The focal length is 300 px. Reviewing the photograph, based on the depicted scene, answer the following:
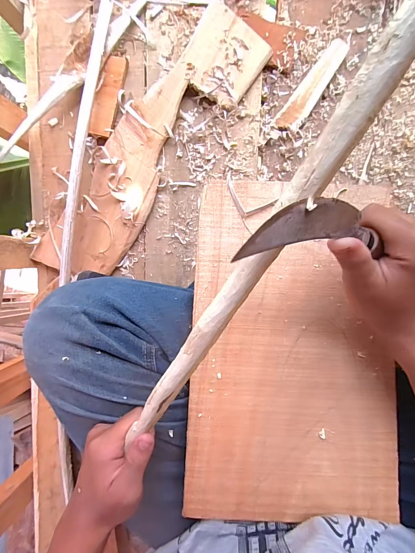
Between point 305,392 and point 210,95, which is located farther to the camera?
point 210,95

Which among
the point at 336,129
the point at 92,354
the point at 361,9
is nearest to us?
the point at 336,129

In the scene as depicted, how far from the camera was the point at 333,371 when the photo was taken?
0.29 meters

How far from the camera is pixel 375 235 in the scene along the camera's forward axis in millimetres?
204

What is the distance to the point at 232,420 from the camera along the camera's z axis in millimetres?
281

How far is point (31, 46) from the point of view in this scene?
46.4cm

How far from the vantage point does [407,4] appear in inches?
4.59

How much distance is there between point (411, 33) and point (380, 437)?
31.5 centimetres

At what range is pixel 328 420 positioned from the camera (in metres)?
0.28

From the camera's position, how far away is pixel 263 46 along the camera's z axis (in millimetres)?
427

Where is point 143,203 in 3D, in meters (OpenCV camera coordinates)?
(-0.101, -0.114, 0.468)

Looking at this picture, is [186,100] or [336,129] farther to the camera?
[186,100]

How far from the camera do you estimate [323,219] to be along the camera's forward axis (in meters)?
0.17

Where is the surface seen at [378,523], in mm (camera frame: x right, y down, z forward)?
(154, 223, 267)

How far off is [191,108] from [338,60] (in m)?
0.22

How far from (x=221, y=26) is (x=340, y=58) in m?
0.18

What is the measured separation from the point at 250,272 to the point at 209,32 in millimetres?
428

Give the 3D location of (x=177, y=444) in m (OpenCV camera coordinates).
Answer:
(-0.030, 0.171, 0.300)

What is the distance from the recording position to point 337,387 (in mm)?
287

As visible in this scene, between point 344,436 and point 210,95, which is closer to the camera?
point 344,436

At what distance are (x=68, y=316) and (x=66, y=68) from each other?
38.7 centimetres

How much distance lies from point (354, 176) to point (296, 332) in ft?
0.96

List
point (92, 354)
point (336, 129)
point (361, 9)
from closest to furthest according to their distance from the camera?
point (336, 129) → point (92, 354) → point (361, 9)
